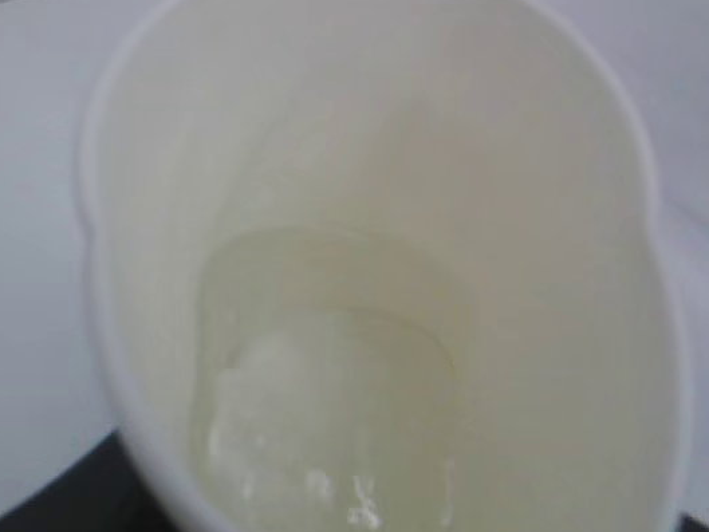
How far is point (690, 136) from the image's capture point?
424 mm

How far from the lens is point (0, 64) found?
0.346m

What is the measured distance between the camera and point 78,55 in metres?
0.363

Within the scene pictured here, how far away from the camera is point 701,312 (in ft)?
1.081

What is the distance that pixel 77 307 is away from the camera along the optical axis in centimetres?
26.2

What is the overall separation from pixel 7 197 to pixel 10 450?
0.121 metres

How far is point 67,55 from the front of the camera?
0.361 meters

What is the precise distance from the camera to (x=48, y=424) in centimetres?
23.2

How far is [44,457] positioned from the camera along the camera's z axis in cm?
22.5

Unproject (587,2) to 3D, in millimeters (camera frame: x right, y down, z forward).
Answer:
(179, -204, 513)

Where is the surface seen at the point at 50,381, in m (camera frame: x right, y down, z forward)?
(-0.112, 0.042, 0.241)

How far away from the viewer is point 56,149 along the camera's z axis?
1.033 feet

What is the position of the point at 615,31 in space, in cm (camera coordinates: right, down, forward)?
(19.2, -17.3, 49.2)
